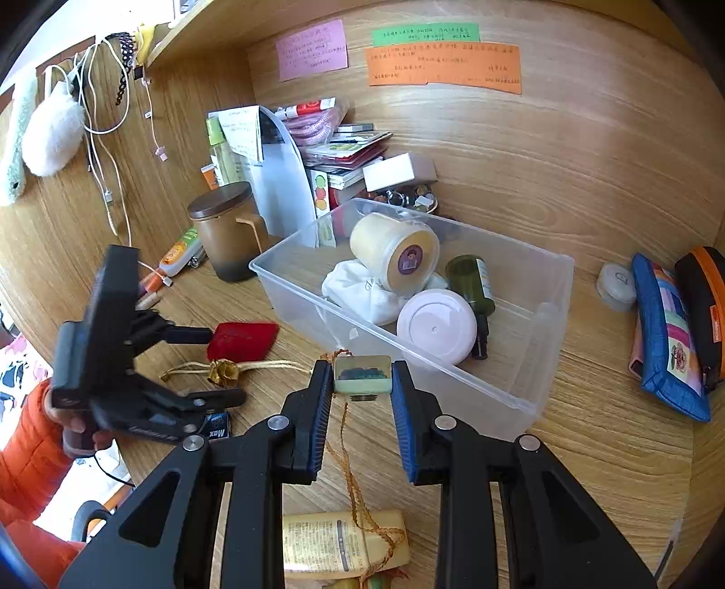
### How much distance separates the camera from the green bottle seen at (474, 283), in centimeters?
about 23.4 cm

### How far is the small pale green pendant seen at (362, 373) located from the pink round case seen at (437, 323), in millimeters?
about 103 mm

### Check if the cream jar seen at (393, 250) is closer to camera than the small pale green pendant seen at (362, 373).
no

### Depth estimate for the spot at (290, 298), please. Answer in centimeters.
about 23.4 cm

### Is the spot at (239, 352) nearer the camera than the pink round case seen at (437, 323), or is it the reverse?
the pink round case seen at (437, 323)

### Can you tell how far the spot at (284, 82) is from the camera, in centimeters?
about 37.2 cm

